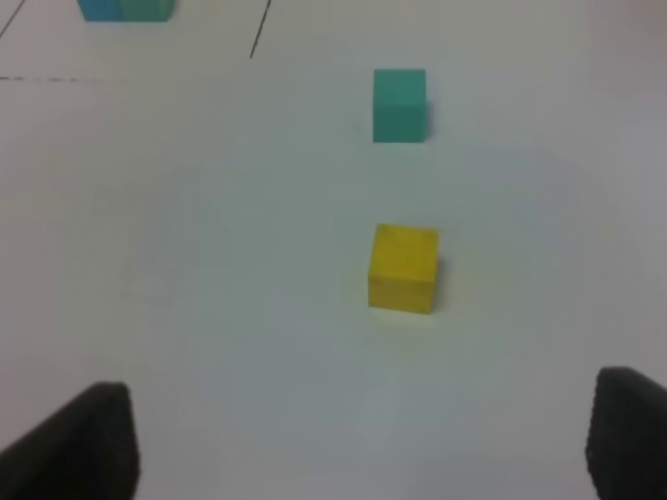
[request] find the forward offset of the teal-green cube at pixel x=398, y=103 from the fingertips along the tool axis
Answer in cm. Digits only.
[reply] 36.7
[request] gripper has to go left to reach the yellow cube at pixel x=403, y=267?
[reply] no
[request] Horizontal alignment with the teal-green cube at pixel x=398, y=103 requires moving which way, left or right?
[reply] right
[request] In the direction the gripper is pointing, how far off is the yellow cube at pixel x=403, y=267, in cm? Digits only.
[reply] 24.0
